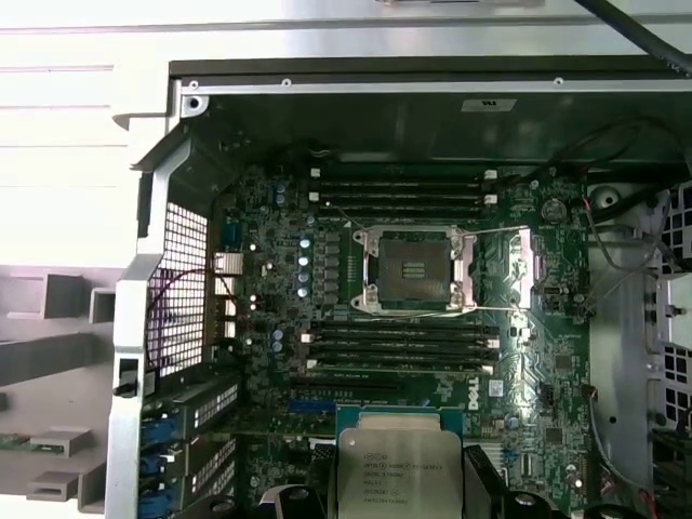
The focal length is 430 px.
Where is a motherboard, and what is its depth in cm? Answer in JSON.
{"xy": [422, 285], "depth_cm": 35.7}
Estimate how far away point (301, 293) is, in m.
0.36
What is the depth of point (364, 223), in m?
0.36
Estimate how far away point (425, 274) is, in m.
0.36
